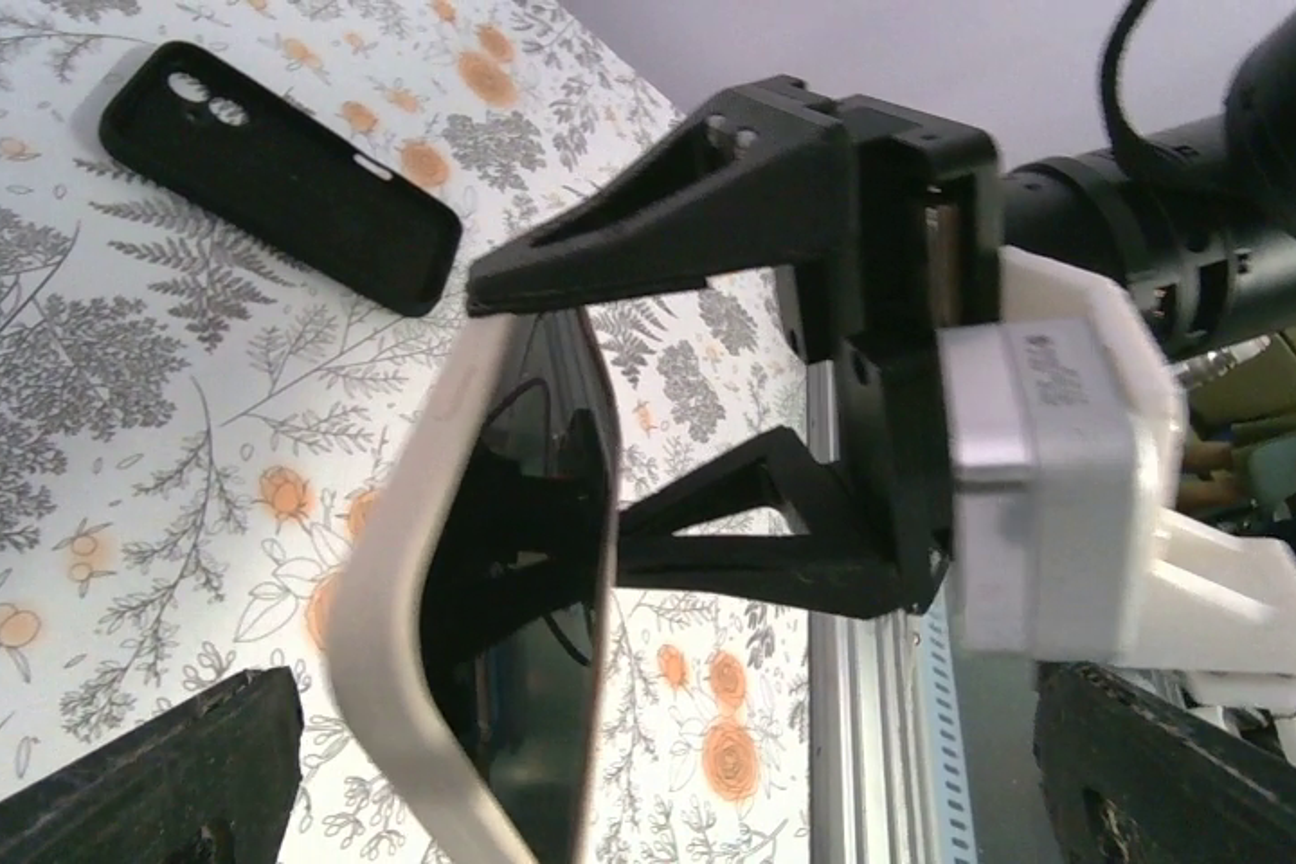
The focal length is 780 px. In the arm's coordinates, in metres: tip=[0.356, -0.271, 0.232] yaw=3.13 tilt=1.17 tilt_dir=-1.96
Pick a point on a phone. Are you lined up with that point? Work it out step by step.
Phone: pixel (468, 616)
Going straight down, the gripper lands at: (506, 760)
Gap right in the image ~ -0.013 m
Gap up in the image ~ 0.018 m
Image right, in the arm's axes = (cos(yaw), sin(yaw)) = (cos(3.13), sin(3.13)) = (-1.000, 0.012)
Image up, in the arm's axes = (-sin(yaw), cos(yaw)) = (-0.012, -1.000)
Move = gap right * image right + gap up * image up = -0.013 * (-1.000, 0.012) + 0.018 * (-0.012, -1.000) = (0.013, -0.018) m
Goal = tip + move = (0.356, -0.271) + (0.013, -0.018) = (0.369, -0.289) m
Length of the move = sqrt(0.013**2 + (-0.018)**2) = 0.022 m
Lined up (within 0.02 m)? 0.022 >= 0.02, so no
